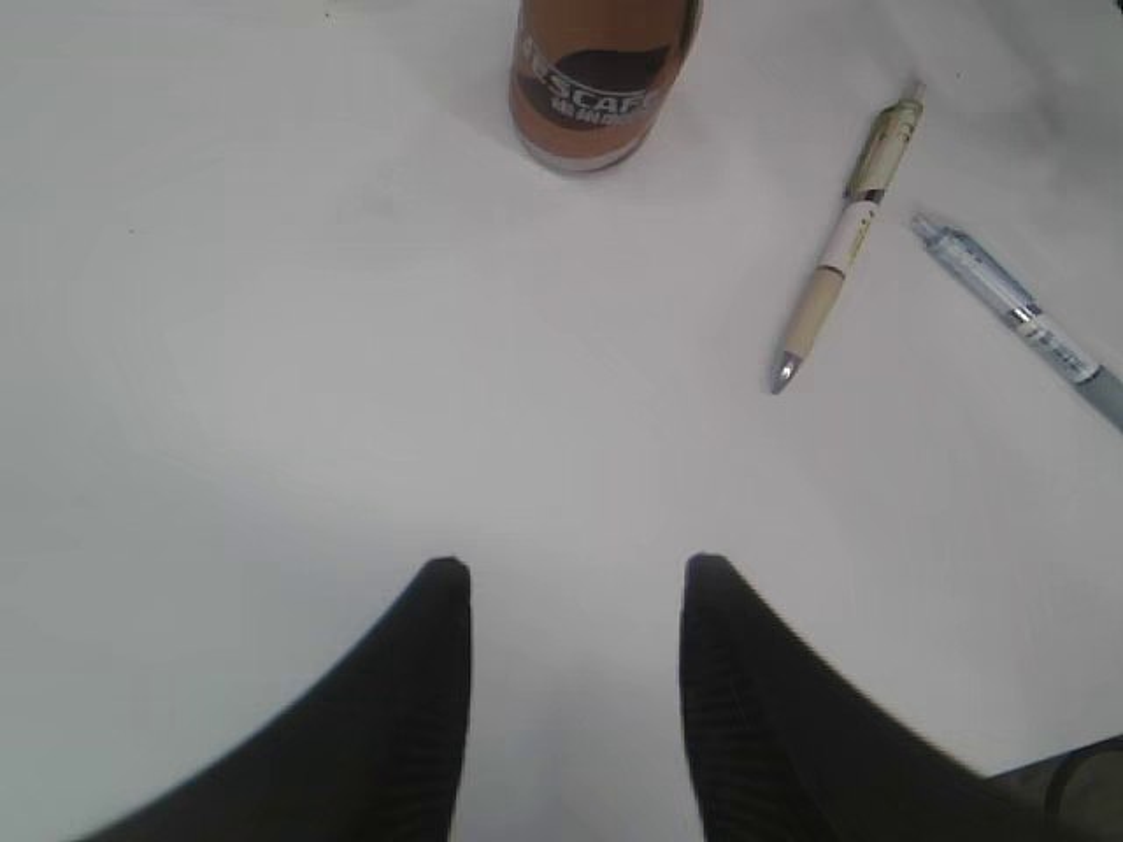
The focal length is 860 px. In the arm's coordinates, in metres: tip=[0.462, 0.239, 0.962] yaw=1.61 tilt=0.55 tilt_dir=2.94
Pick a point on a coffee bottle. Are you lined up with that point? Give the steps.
Coffee bottle: pixel (599, 62)
Spot straight below the gripper: (489, 563)
Error right in the image ~ 0.025 m
Error up in the image ~ 0.153 m
Image right, in the arm's axes = (cos(yaw), sin(yaw)) = (cos(1.61), sin(1.61)) = (-0.039, 0.999)
Image up, in the arm's axes = (-sin(yaw), cos(yaw)) = (-0.999, -0.039)
Move = error right * image right + error up * image up = 0.025 * (-0.039, 0.999) + 0.153 * (-0.999, -0.039) = (-0.154, 0.019) m
Goal = tip + move = (0.462, 0.239) + (-0.154, 0.019) = (0.308, 0.258) m
Length of the move = sqrt((-0.154)**2 + 0.019**2) = 0.155 m
Lined up (within 0.02 m)? 0.155 >= 0.02, so no
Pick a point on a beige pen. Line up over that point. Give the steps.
Beige pen: pixel (895, 127)
Spot straight below the gripper: (489, 563)
Error right in the image ~ 0.161 m
Error up in the image ~ 0.177 m
Image right, in the arm's axes = (cos(yaw), sin(yaw)) = (cos(1.61), sin(1.61)) = (-0.039, 0.999)
Image up, in the arm's axes = (-sin(yaw), cos(yaw)) = (-0.999, -0.039)
Move = error right * image right + error up * image up = 0.161 * (-0.039, 0.999) + 0.177 * (-0.999, -0.039) = (-0.183, 0.154) m
Goal = tip + move = (0.462, 0.239) + (-0.183, 0.154) = (0.279, 0.393) m
Length of the move = sqrt((-0.183)**2 + 0.154**2) = 0.239 m
Lined up to begin with (within 0.02 m)? 0.239 >= 0.02, so no
